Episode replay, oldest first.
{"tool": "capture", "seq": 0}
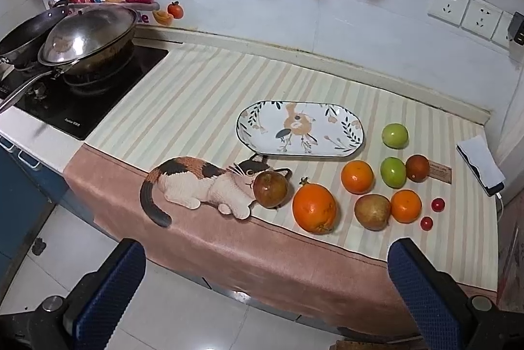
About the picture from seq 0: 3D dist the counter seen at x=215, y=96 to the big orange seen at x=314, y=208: 41 cm
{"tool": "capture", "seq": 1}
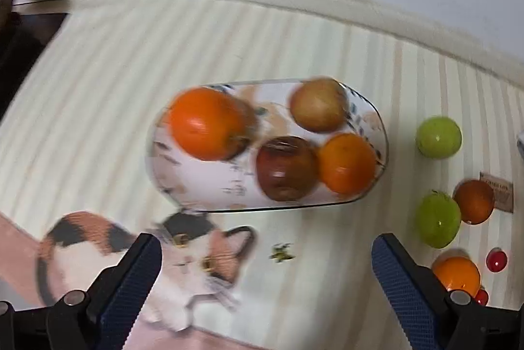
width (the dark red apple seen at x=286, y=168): 6 cm
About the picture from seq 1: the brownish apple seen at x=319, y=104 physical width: 7 cm
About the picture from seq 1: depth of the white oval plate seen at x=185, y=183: 33 cm
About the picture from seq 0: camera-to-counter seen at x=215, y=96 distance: 73 cm
